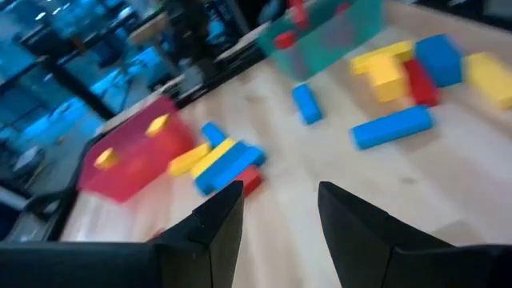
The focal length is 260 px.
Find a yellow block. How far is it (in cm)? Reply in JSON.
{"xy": [225, 146], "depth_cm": 38.0}
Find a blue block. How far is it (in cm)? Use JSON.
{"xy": [410, 121], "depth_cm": 26.1}
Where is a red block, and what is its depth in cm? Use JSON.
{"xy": [424, 89], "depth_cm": 27.7}
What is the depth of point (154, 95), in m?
0.71
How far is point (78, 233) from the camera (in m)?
0.44
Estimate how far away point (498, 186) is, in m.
0.20
